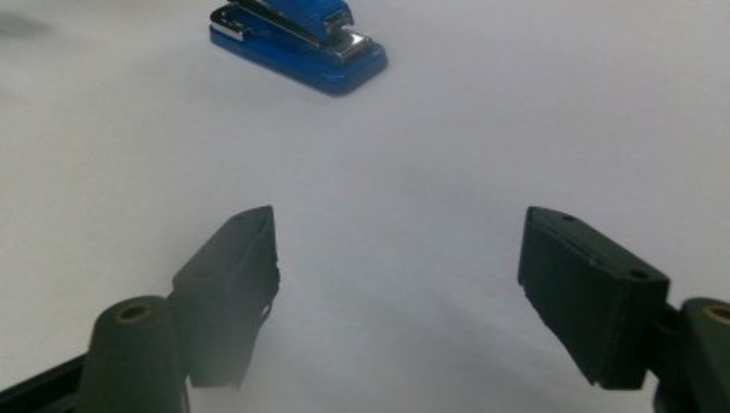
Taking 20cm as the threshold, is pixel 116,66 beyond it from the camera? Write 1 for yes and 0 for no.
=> 1
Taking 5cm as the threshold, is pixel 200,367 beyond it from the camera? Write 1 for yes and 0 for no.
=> 1
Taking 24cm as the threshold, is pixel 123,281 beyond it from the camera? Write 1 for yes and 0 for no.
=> 0
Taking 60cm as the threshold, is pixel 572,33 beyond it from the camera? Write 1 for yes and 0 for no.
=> 0
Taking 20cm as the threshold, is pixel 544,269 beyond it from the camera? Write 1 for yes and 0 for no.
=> 0
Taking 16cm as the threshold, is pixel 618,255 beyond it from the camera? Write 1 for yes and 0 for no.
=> 0
